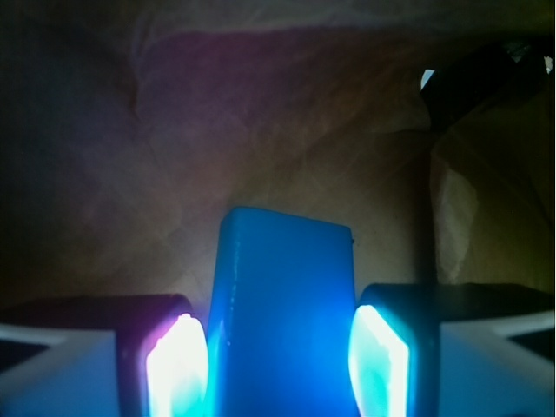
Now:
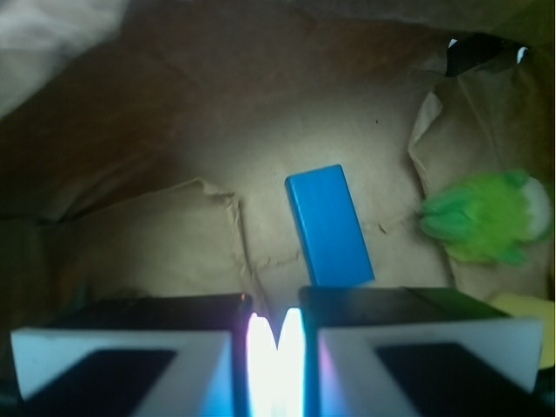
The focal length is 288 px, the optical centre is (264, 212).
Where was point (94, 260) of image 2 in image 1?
out of view
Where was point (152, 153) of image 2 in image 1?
out of view
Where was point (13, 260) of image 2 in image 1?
out of view
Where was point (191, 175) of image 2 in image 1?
out of view
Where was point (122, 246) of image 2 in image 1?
out of view
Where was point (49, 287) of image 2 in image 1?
out of view
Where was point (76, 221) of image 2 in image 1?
out of view
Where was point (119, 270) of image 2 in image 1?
out of view
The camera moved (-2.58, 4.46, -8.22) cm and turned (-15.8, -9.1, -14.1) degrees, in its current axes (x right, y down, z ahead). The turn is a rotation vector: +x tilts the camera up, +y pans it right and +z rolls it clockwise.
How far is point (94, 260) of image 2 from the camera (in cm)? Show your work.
Match in image 1: out of view, so can't triangulate
Depth by eye ≈ 15.3 cm
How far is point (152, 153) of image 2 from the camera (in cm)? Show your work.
Match in image 1: out of view, so can't triangulate
Depth by eye ≈ 15.2 cm
